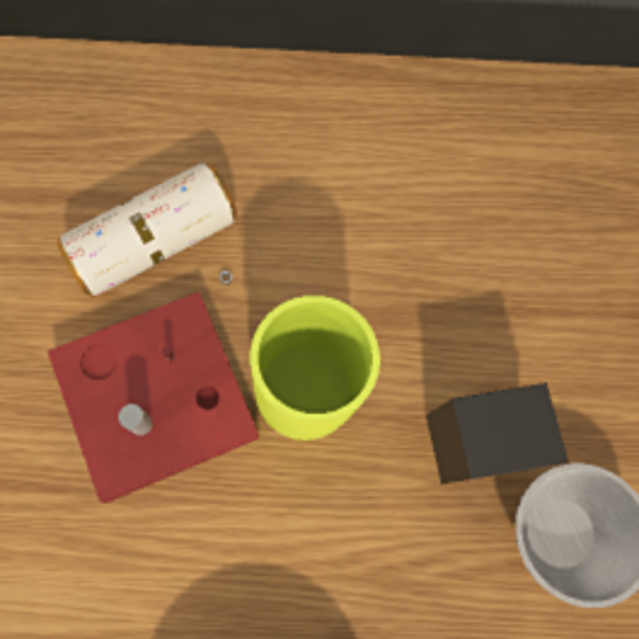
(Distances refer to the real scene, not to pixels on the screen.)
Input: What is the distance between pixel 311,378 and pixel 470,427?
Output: about 5.2 inches
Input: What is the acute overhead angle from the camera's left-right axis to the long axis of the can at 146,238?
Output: about 32°
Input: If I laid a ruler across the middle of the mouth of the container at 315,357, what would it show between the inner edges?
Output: about 2.8 inches
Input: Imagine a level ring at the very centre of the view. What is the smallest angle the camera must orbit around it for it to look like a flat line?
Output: about 73°
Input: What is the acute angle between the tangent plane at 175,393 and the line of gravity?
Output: about 90°
